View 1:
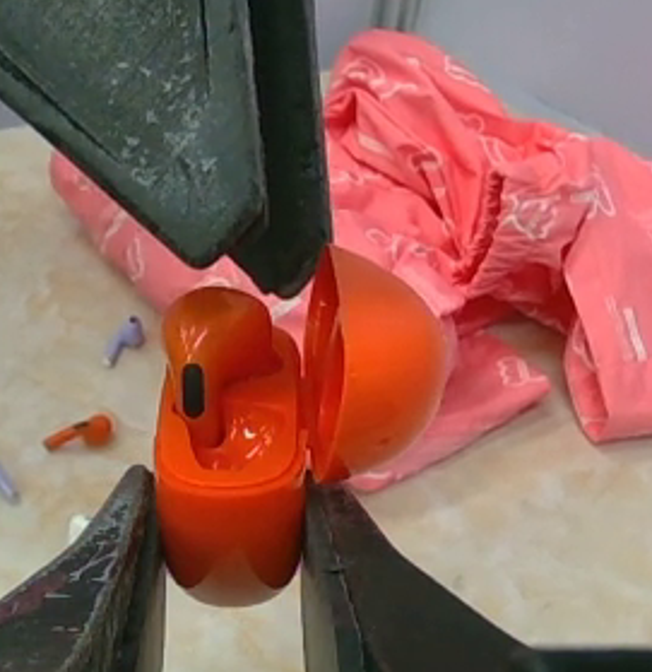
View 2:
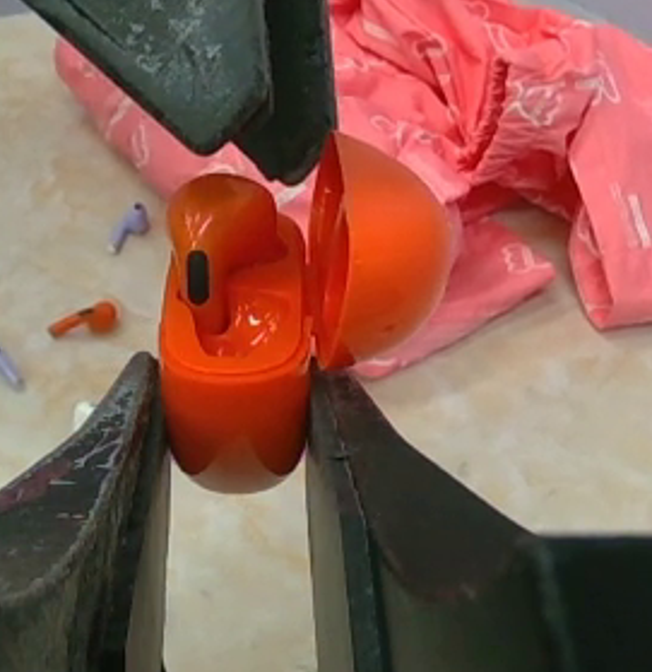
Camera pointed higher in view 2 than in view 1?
no
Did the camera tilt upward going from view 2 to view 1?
yes
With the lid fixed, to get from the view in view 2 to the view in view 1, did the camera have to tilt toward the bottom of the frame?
no
